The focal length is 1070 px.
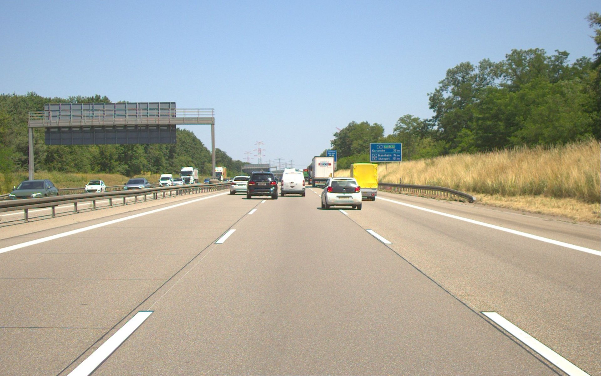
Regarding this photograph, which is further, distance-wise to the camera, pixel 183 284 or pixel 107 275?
pixel 107 275

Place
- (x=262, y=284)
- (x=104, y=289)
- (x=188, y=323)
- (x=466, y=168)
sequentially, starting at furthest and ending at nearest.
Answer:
1. (x=466, y=168)
2. (x=262, y=284)
3. (x=104, y=289)
4. (x=188, y=323)

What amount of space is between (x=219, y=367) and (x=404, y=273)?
8258 mm

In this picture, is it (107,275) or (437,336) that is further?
(107,275)

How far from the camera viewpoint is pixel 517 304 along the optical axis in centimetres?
1247

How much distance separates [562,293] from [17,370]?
7.93 m

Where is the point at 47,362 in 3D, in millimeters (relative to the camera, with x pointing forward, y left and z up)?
(8523, 1998, -1410)

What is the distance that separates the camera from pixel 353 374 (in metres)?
8.06

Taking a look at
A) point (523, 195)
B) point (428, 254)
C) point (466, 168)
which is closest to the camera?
point (428, 254)

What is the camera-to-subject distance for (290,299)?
12.8m

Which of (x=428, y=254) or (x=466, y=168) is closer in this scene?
(x=428, y=254)

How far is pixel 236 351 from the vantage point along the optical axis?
358 inches

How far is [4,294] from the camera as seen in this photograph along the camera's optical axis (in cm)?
1321

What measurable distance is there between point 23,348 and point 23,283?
217 inches

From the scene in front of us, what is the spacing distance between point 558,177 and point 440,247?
29.0 metres

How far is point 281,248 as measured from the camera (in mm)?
21239

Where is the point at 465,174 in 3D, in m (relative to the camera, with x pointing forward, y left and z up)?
(78.97, -12.31, 0.69)

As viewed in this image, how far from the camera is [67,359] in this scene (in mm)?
8666

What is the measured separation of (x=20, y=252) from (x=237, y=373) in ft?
41.7

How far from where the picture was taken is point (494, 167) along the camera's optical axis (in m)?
67.8

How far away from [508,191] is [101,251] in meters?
41.0

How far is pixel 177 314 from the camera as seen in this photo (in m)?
11.5

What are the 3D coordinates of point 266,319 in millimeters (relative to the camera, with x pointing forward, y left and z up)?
(11118, 333, -1389)
